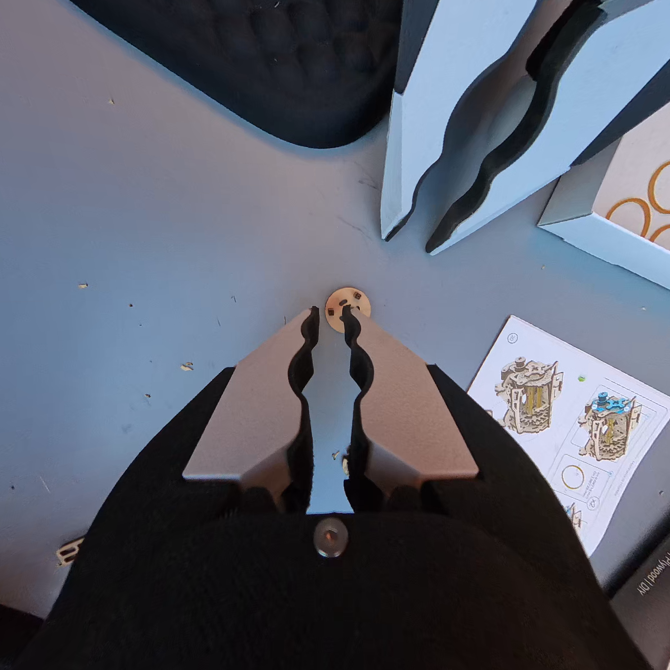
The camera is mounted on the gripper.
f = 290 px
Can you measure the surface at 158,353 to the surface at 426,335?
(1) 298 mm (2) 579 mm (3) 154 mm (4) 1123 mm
(3)
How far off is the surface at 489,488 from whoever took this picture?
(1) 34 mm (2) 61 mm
(2)
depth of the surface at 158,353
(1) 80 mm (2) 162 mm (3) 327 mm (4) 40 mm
(2)
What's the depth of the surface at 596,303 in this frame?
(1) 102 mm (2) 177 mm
(2)
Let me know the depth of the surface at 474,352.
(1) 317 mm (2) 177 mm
(2)
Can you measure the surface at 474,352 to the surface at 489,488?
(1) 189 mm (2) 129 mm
(2)
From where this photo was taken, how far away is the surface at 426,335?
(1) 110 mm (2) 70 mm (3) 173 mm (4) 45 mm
(3)
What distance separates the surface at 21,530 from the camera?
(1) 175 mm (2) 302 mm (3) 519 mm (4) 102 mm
(1)
